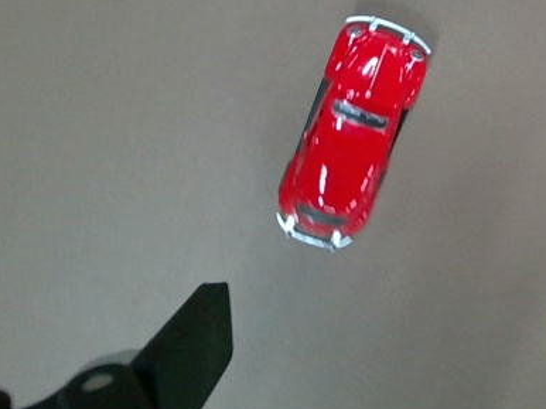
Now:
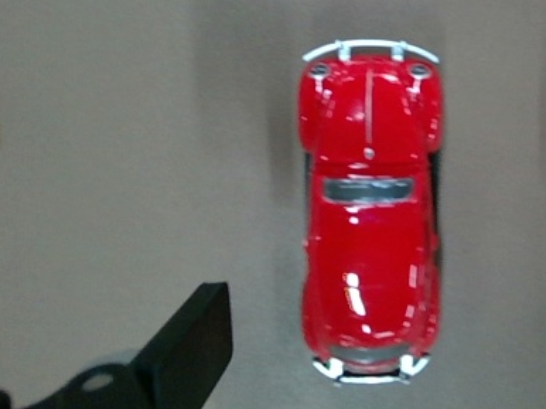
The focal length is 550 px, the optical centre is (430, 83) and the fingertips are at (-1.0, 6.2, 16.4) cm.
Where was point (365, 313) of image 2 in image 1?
[324, 192]
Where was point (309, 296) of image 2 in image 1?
[292, 169]
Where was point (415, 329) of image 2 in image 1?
[351, 216]
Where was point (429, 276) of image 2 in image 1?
[373, 188]
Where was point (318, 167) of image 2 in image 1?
[332, 91]
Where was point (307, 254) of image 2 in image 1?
[303, 143]
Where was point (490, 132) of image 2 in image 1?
[445, 110]
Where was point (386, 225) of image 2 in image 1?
[359, 141]
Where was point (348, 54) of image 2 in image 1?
[375, 27]
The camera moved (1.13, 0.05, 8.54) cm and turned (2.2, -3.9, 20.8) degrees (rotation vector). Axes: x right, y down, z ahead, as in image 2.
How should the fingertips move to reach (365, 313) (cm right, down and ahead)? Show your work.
Same point in image 1: (324, 192)
Lens distortion: small
With the camera's turn undone = (324, 192) rotated by (-2.2, 3.9, -20.8) degrees = (410, 237)
Disparity in y = 237 - 313 = -76 px
Pixels from centre = 237 - 83 = 154 px
Depth = (focal length * move down - pixels from centre * move ahead) / disparity = (550 * 0.05 - 154 * 8.54) / (-76) = (27.5 - 1315.16) / (-76) = -1287.66 / (-76) = 16.9 cm
Right of the camera = (x - centre x) * depth / focal length = (365 - 430) * 16.9 / 550 = -2.0 cm
Down from the camera = (y - centre y) * depth / focal length = (313 - 83) * 16.9 / 550 = 7.1 cm
Offset = (right, down, depth) - fingertips = (-2.0, 7.1, 16.9) - (-1.0, 6.2, 16.4) = (-1.0, 0.9, 0.5) cm
Between the fingers? yes
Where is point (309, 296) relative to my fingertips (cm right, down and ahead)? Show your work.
Same point in image 1: (292, 169)
Lens distortion: small
With the camera's turn undone = (292, 169) rotated by (-2.2, 3.9, -20.8) degrees = (372, 226)
Disparity in y = 226 - 296 = -70 px
Pixels from centre = 226 - 83 = 143 px
Depth = (focal length * move down - pixels from centre * move ahead) / disparity = (550 * 0.05 - 143 * 8.54) / (-70) = (27.5 - 1221.22) / (-70) = -1193.72 / (-70) = 17.1 cm
Right of the camera = (x - centre x) * depth / focal length = (309 - 430) * 17.1 / 550 = -3.8 cm
Down from the camera = (y - centre y) * depth / focal length = (296 - 83) * 17.1 / 550 = 6.6 cm
Offset = (right, down, depth) - fingertips = (-3.8, 6.6, 17.1) - (-1.0, 6.2, 16.4) = (-2.8, 0.4, 0.7) cm
Between the fingers? maybe
